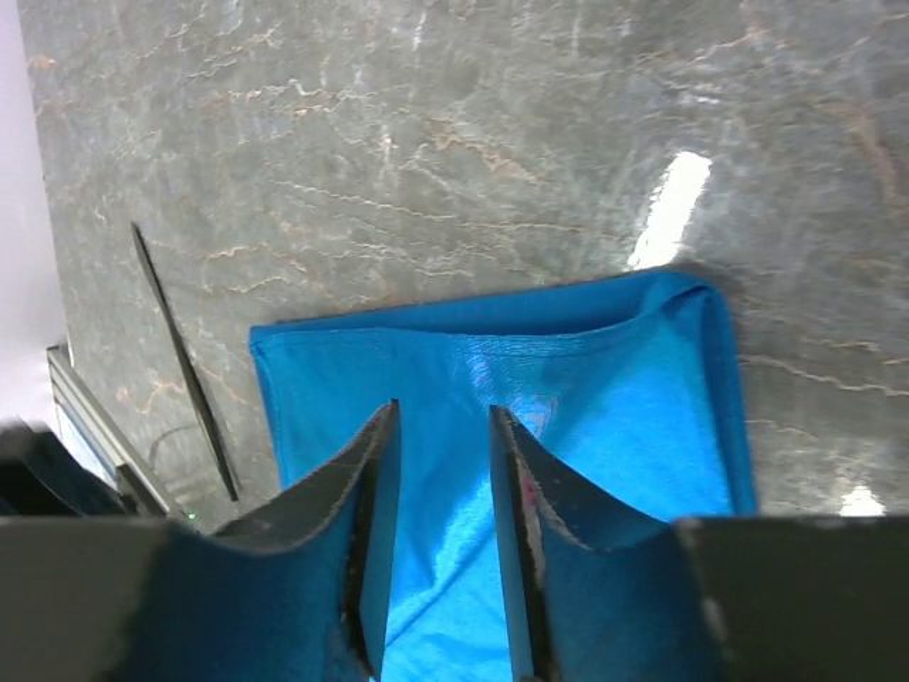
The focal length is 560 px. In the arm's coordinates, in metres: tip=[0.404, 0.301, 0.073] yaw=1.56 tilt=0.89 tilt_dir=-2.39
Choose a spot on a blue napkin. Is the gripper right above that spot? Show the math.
Blue napkin: at (617, 368)
Spot straight below the gripper: (551, 369)
Offset right in the picture ≈ 0.023 m
Offset up in the picture ≈ 0.005 m
Picture right, in the arm's axes = (cos(yaw), sin(yaw)) = (cos(1.56), sin(1.56)) = (0.011, 1.000)
Picture up, in the arm's axes = (-sin(yaw), cos(yaw)) = (-1.000, 0.011)
Move = offset right × picture right + offset up × picture up = 0.023 × (0.011, 1.000) + 0.005 × (-1.000, 0.011) = (-0.005, 0.023) m
Goal = tip + move = (0.404, 0.301) + (-0.005, 0.023) = (0.399, 0.324) m
Distance to move = √((-0.005)² + 0.023²) = 0.024 m
Lined up (within 0.02 m)? 0.024 ≥ 0.02, so no
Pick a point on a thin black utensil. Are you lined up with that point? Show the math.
Thin black utensil: at (196, 397)
Spot straight below the gripper: (551, 369)
Offset right in the picture ≈ -0.287 m
Offset up in the picture ≈ -0.082 m
Picture right, in the arm's axes = (cos(yaw), sin(yaw)) = (cos(1.56), sin(1.56)) = (0.011, 1.000)
Picture up, in the arm's axes = (-sin(yaw), cos(yaw)) = (-1.000, 0.011)
Move = offset right × picture right + offset up × picture up = -0.287 × (0.011, 1.000) + (-0.082) × (-1.000, 0.011) = (0.079, -0.288) m
Goal = tip + move = (0.404, 0.301) + (0.079, -0.288) = (0.483, 0.013) m
Distance to move = √(0.079² + (-0.288)²) = 0.299 m
Lined up (within 0.02 m)? 0.299 ≥ 0.02, so no
